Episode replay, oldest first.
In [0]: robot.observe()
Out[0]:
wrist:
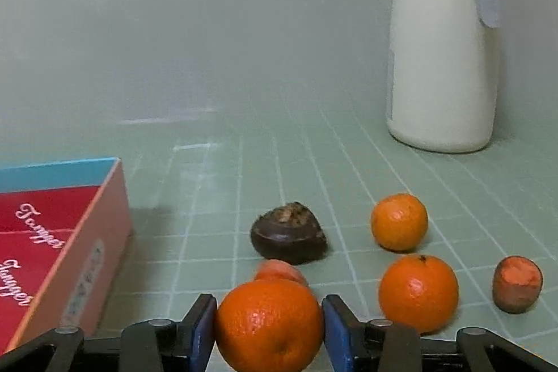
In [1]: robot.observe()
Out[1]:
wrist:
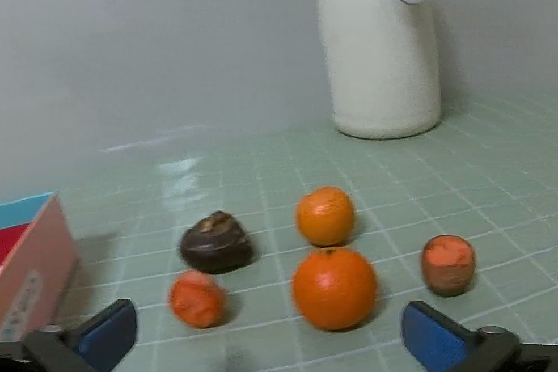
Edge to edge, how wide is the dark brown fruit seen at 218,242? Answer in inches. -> 1.7
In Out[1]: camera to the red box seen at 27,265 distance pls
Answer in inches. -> 8.8
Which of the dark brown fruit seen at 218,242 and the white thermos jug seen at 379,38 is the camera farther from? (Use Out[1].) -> white thermos jug
